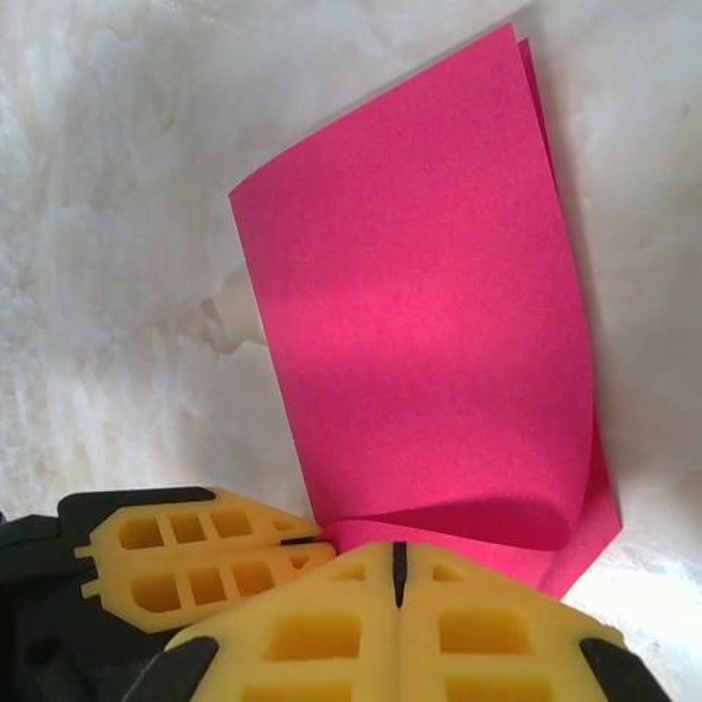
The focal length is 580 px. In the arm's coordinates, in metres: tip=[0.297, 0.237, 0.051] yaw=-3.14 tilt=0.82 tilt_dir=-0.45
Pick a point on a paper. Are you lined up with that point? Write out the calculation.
Paper: pixel (405, 244)
Spot straight below the gripper: (528, 507)
Gap right in the image: about -0.033 m
Gap up in the image: about 0.056 m
Image right, in the arm's axes = (cos(yaw), sin(yaw)) = (cos(-3.14), sin(-3.14)) = (-1.000, -0.002)
Image up, in the arm's axes = (-sin(yaw), cos(yaw)) = (0.002, -1.000)
Move = gap right * image right + gap up * image up = -0.033 * (-1.000, -0.002) + 0.056 * (0.002, -1.000) = (0.033, -0.056) m
Goal = tip + move = (0.297, 0.237) + (0.033, -0.056) = (0.330, 0.181) m
Distance to move = sqrt(0.033^2 + (-0.056)^2) = 0.065 m
Lined up (within 0.02 m)? 0.065 >= 0.02, so no
